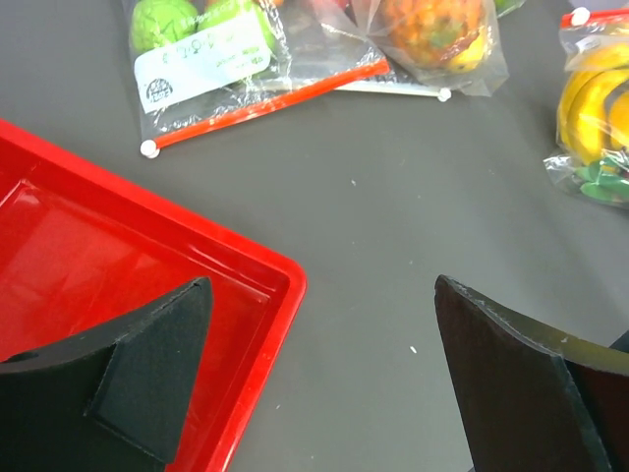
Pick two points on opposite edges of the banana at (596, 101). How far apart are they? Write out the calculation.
Actual size ≈ 10.1 cm
Edge pixels: (578, 155), (607, 71)
Size in the image = √((607 - 578)² + (155 - 71)²) = 89 px
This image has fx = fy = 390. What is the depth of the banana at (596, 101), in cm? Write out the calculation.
Depth = focal length · actual size / size in the image = 390 · 10.1 / 89 = 44.3 cm
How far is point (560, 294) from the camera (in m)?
0.441
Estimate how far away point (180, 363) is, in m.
0.117
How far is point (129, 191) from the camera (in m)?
0.291
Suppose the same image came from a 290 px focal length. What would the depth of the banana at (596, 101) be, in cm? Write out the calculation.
Depth = focal length · actual size / size in the image = 290 · 10.1 / 89 = 32.9 cm
